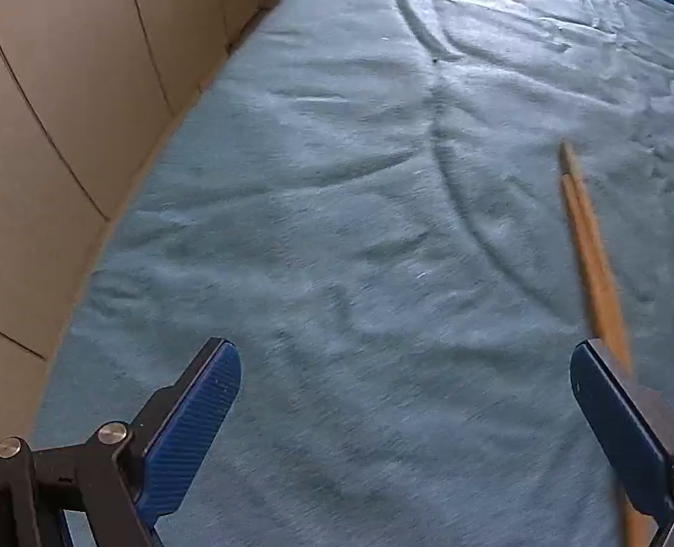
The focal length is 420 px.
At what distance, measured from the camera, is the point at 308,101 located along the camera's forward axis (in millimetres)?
240

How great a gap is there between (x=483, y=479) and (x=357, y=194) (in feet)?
0.477

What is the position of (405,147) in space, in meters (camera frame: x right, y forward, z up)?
(0.037, 0.224, 0.069)

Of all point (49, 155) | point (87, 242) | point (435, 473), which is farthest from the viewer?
point (87, 242)

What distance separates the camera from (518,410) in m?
0.160

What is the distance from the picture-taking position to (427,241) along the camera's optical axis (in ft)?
0.648

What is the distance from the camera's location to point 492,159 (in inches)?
8.67

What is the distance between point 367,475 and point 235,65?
254 mm

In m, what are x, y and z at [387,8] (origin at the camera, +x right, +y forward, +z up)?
(0.034, 0.293, 0.214)

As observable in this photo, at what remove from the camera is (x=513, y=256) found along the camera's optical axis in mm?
193

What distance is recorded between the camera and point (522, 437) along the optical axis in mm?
155

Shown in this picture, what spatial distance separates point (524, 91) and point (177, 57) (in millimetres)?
1140

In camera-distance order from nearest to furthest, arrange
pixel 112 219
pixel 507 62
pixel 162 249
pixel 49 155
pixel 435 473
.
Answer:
pixel 435 473 → pixel 162 249 → pixel 507 62 → pixel 49 155 → pixel 112 219

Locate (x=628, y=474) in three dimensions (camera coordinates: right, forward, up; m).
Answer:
(0.059, 0.066, -0.045)

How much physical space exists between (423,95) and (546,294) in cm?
14.4

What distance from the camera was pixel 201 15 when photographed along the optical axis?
1.094m

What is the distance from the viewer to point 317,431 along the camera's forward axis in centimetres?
16.0

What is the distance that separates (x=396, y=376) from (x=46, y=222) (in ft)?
2.983

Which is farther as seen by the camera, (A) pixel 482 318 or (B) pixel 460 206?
(B) pixel 460 206

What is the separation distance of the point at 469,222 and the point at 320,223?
73 mm

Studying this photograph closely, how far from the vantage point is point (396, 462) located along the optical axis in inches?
6.04

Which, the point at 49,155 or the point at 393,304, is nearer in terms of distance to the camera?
the point at 393,304

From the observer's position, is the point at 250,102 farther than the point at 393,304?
Yes
